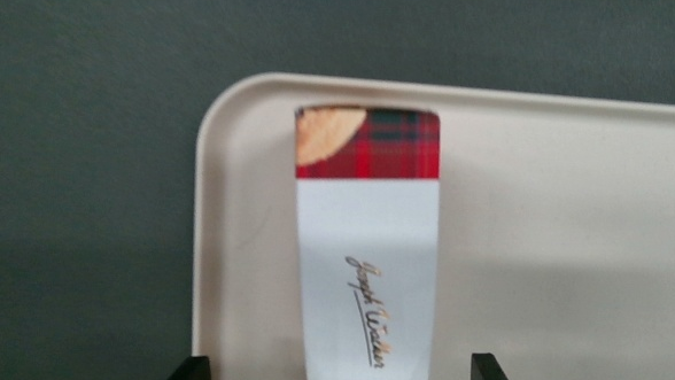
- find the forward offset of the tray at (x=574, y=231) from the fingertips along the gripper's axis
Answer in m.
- Roughly 0.06 m.
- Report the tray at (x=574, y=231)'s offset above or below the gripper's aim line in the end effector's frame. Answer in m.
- Shift 0.03 m up to line up.
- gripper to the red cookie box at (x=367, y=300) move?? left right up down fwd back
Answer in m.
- Head 0.01 m right, 0.03 m up and 0.03 m back.
